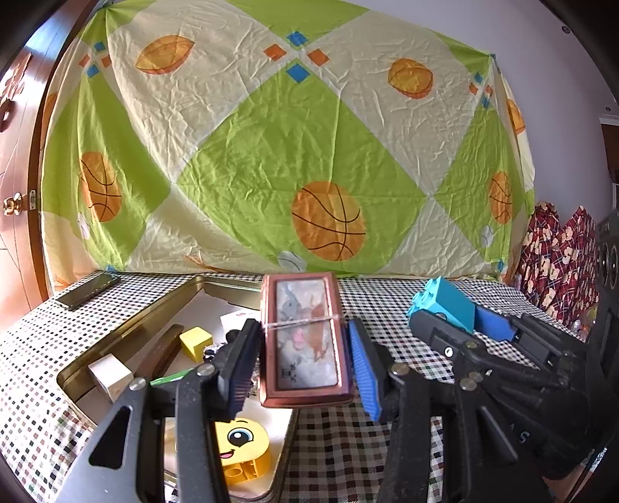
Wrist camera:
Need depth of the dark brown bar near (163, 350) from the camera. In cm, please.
20.1 centimetres
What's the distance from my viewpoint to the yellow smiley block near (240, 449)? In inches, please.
4.3 inches
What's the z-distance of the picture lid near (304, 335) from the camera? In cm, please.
10.9 centimetres
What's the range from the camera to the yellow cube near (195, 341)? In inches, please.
9.0 inches
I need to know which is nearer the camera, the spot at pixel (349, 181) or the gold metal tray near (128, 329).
the gold metal tray near (128, 329)
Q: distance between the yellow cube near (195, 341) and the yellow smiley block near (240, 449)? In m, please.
0.146 metres
